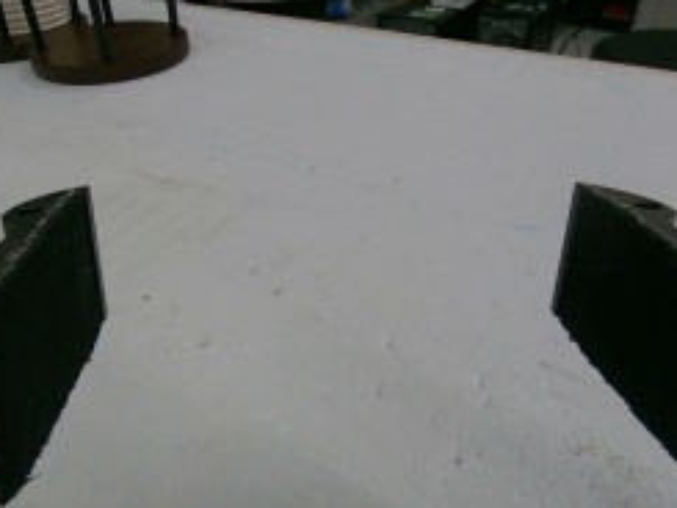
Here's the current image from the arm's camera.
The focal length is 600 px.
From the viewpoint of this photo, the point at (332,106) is 0.328 m away.
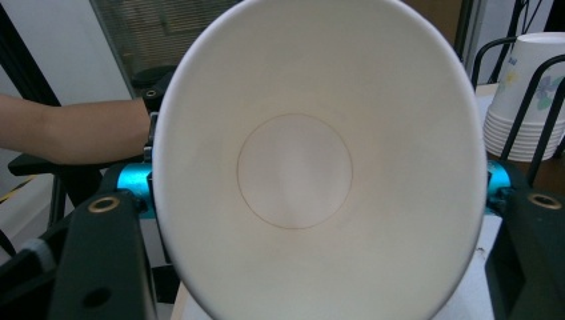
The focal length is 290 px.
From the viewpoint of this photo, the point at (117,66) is 2.223 m away.
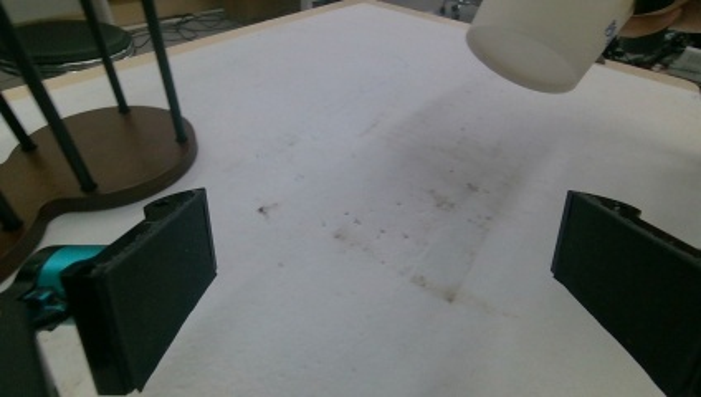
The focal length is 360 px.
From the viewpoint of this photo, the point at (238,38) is 0.436 m away.
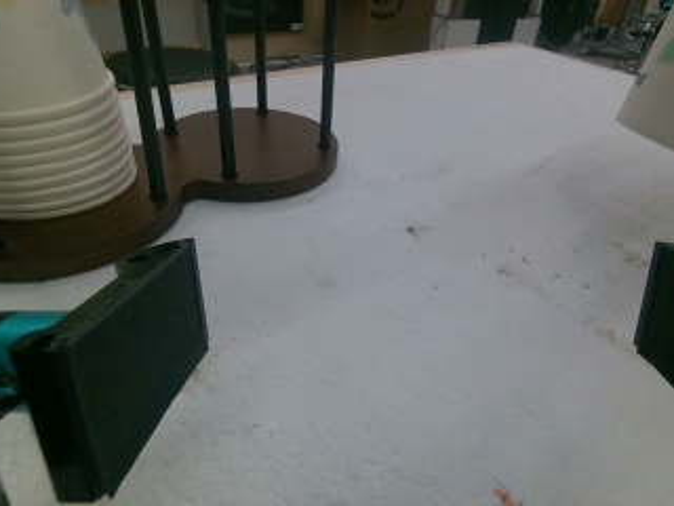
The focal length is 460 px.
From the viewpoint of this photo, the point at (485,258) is 0.217 m away.
